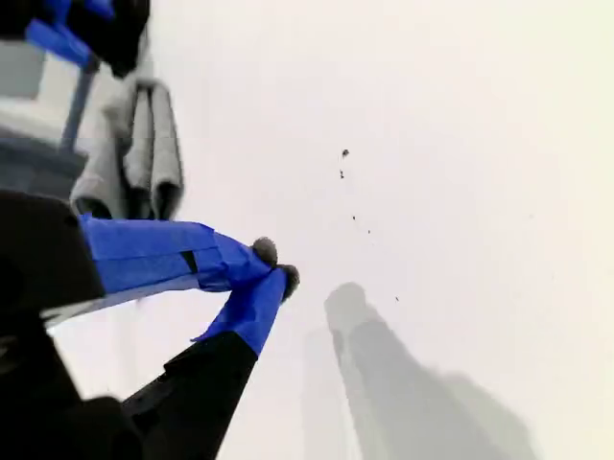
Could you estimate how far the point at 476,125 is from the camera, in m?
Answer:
0.126 m.
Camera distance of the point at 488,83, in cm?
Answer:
12.7 cm.
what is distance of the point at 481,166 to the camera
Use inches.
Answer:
4.8 in.
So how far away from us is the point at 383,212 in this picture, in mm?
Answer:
143 mm.
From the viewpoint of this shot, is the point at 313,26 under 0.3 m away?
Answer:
Yes.
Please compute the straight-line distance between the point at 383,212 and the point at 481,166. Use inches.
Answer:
1.3 in.
